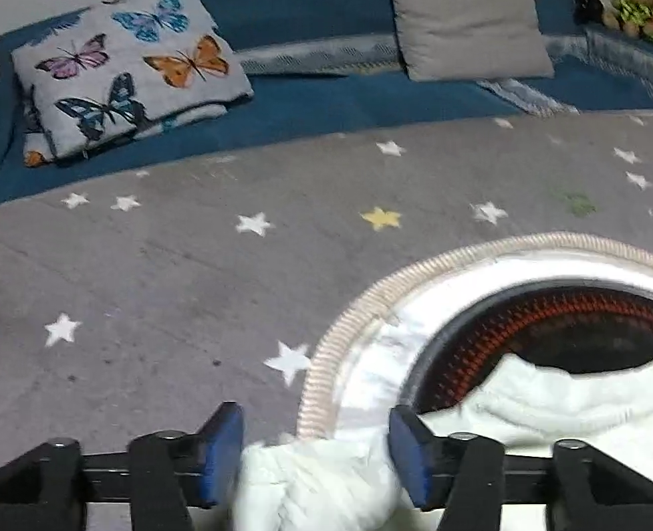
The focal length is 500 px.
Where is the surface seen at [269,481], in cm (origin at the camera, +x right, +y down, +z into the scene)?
(-1.8, 6.8, 14.6)

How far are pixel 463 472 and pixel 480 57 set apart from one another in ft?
5.815

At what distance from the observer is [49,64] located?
1189mm

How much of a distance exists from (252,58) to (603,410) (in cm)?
162.5

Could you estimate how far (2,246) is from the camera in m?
0.322

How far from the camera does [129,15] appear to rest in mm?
1267

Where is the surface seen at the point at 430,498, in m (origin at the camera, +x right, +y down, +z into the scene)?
(0.024, 0.052, 0.102)

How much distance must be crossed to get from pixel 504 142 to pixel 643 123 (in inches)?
9.31

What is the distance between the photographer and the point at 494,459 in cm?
9.5

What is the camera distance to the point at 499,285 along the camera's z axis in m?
0.273

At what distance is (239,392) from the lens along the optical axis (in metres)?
0.217

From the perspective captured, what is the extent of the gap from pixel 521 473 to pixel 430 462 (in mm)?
22

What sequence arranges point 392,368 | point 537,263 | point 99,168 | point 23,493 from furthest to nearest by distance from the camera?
point 99,168 > point 537,263 > point 392,368 > point 23,493

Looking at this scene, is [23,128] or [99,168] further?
[23,128]

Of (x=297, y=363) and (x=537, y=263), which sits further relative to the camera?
(x=537, y=263)

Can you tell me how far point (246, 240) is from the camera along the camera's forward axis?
310 mm

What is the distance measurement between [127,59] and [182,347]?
1278 millimetres

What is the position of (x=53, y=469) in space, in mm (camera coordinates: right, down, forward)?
(-52, 38, 78)

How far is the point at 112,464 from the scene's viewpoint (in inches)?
3.67

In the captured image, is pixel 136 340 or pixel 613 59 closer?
pixel 136 340

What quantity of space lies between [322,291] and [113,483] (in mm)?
188

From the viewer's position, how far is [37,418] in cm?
20.2

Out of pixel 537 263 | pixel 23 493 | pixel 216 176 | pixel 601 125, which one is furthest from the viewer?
pixel 601 125
